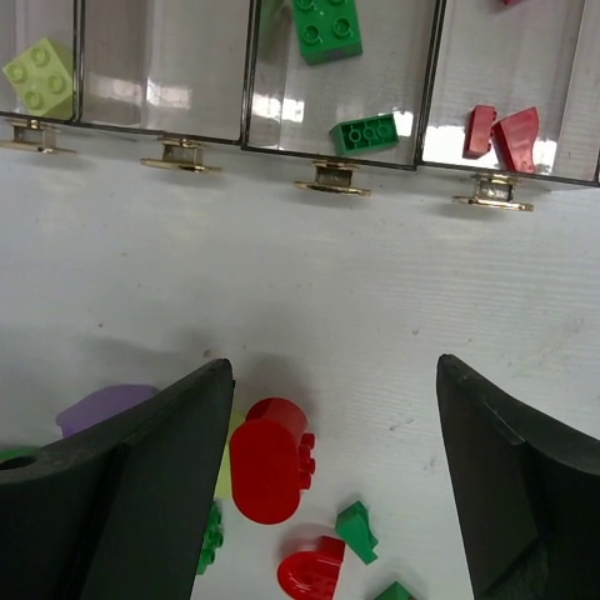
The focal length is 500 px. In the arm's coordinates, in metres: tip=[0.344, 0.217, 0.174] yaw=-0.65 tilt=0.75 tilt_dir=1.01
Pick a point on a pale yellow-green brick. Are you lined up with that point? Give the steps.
Pale yellow-green brick: at (38, 75)
Going straight down, the gripper lands at: (363, 303)
Error right in the picture: about -0.173 m
Error up in the picture: about 0.128 m
Picture right, in the arm's axes = (cos(yaw), sin(yaw)) = (cos(-0.65), sin(-0.65)) = (0.796, -0.605)
Picture up, in the arm's axes = (-sin(yaw), cos(yaw)) = (0.605, 0.796)
Move = error right * picture right + error up * picture up = -0.173 * (0.796, -0.605) + 0.128 * (0.605, 0.796) = (-0.060, 0.207) m
New position = tip + move = (0.344, 0.217) + (-0.060, 0.207) = (0.284, 0.424) m
Length of the move = sqrt((-0.060)^2 + 0.207^2) = 0.216 m
Lined up (within 0.02 m)? 0.216 >= 0.02, so no
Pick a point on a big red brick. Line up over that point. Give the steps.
Big red brick: at (269, 463)
Going straight down, the gripper lands at: (363, 303)
Error right in the picture: about -0.049 m
Error up in the picture: about -0.081 m
Picture right, in the arm's axes = (cos(yaw), sin(yaw)) = (cos(-0.65), sin(-0.65)) = (0.796, -0.605)
Picture up, in the arm's axes = (-sin(yaw), cos(yaw)) = (0.605, 0.796)
Move = error right * picture right + error up * picture up = -0.049 * (0.796, -0.605) + (-0.081) * (0.605, 0.796) = (-0.088, -0.035) m
New position = tip + move = (0.344, 0.217) + (-0.088, -0.035) = (0.256, 0.182) m
Length of the move = sqrt((-0.088)^2 + (-0.035)^2) = 0.095 m
Lined up to begin with (within 0.02 m)? 0.095 >= 0.02, so no
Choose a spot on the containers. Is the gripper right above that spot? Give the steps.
Containers: at (246, 75)
Going straight down, the gripper lands at: (363, 303)
Error right in the picture: about -0.046 m
Error up in the picture: about 0.111 m
Picture right, in the arm's axes = (cos(yaw), sin(yaw)) = (cos(-0.65), sin(-0.65)) = (0.796, -0.605)
Picture up, in the arm's axes = (-sin(yaw), cos(yaw)) = (0.605, 0.796)
Move = error right * picture right + error up * picture up = -0.046 * (0.796, -0.605) + 0.111 * (0.605, 0.796) = (0.031, 0.116) m
New position = tip + move = (0.344, 0.217) + (0.031, 0.116) = (0.375, 0.333) m
Length of the move = sqrt(0.031^2 + 0.116^2) = 0.120 m
Lined up (within 0.02 m)? 0.120 >= 0.02, so no
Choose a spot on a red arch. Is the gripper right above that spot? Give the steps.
Red arch: at (311, 568)
Going straight down, the gripper lands at: (363, 303)
Error right in the picture: about -0.034 m
Error up in the picture: about -0.170 m
Picture right, in the arm's axes = (cos(yaw), sin(yaw)) = (cos(-0.65), sin(-0.65)) = (0.796, -0.605)
Picture up, in the arm's axes = (-sin(yaw), cos(yaw)) = (0.605, 0.796)
Move = error right * picture right + error up * picture up = -0.034 * (0.796, -0.605) + (-0.170) * (0.605, 0.796) = (-0.130, -0.115) m
New position = tip + move = (0.344, 0.217) + (-0.130, -0.115) = (0.214, 0.102) m
Length of the move = sqrt((-0.130)^2 + (-0.115)^2) = 0.174 m
Lined up (within 0.02 m)? 0.174 >= 0.02, so no
